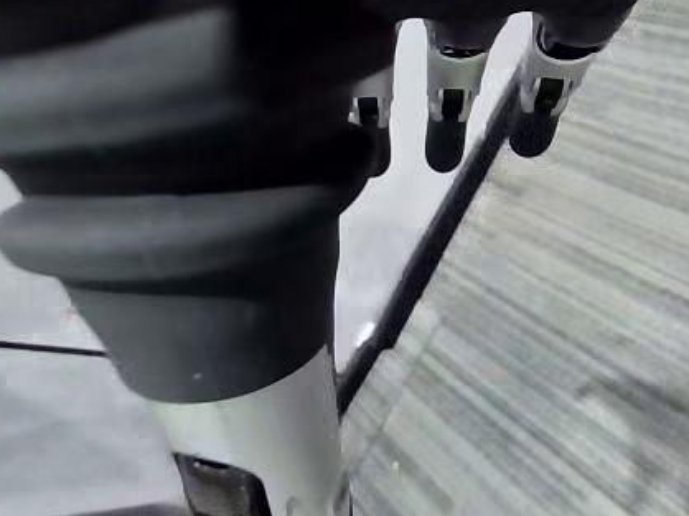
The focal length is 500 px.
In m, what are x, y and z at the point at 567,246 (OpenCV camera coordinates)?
(0.283, -0.015, 0.608)

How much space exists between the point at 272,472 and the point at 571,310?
59.4cm

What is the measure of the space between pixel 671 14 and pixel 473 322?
46.4cm

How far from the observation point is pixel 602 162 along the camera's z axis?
60.8 centimetres

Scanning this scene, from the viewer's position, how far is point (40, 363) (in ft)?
1.498

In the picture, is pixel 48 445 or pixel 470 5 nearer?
pixel 470 5

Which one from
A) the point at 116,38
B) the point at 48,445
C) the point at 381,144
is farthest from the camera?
the point at 48,445

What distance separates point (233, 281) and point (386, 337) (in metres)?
0.711

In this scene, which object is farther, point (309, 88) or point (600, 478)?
point (600, 478)

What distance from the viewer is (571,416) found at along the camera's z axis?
0.550 metres

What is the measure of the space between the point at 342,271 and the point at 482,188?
248 millimetres

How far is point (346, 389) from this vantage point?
0.758m

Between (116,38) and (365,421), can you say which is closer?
(116,38)

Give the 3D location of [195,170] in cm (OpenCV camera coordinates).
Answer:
(-1.4, -0.8, 4.8)

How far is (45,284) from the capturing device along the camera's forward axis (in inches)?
16.94

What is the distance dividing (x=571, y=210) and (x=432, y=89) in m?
0.535

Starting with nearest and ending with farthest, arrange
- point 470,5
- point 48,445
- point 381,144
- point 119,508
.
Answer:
1. point 470,5
2. point 381,144
3. point 48,445
4. point 119,508

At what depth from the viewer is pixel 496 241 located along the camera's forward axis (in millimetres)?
675

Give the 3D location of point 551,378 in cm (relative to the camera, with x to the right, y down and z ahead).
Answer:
(25.0, 14.5, 57.6)

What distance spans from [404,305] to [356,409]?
0.176m

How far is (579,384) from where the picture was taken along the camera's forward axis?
0.554m

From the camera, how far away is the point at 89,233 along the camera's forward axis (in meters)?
0.051

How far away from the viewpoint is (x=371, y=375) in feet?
2.480
